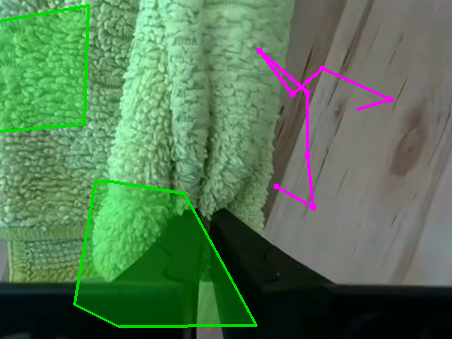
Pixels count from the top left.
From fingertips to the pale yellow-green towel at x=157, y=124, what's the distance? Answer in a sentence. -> The pale yellow-green towel at x=157, y=124 is 4 cm away.
